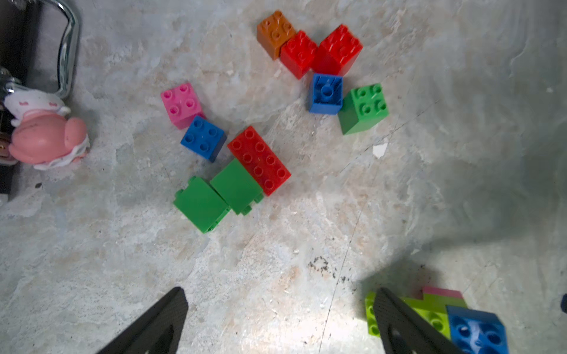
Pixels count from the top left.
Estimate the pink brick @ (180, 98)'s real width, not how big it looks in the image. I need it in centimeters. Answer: 3.2
